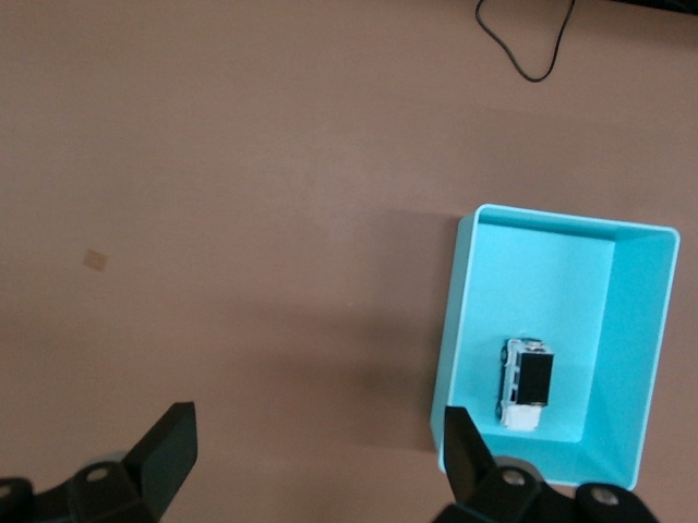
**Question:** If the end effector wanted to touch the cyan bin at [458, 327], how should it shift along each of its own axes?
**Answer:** Right 13.9 centimeters, down 5.3 centimeters, forward 32.4 centimeters.

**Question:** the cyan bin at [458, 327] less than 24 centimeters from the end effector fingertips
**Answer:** Nope.

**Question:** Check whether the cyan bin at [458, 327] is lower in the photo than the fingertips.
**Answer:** Nope.

